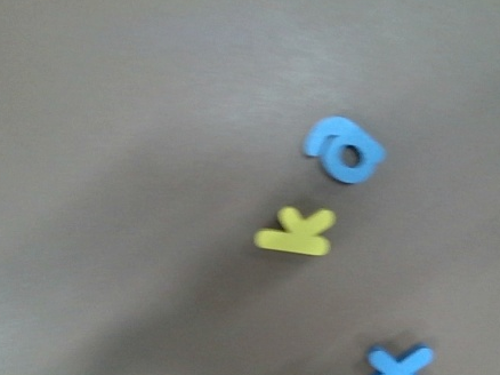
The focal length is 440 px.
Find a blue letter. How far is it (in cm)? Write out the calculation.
Position in the image: (345, 150)
Opposite edges: (316, 125), (371, 175)
Size in pixels = sqrt((371 - 316)^2 + (175 - 125)^2) = 74 px
Physical size: about 3.4 cm
Distance from the camera = focal length * physical size / size in pixels = 440 * 3.4 / 74 = 20.2 cm
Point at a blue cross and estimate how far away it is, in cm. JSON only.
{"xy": [400, 372], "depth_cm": 22.2}
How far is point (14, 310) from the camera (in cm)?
21.7
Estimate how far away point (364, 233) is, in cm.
21.4
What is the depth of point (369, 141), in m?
0.198
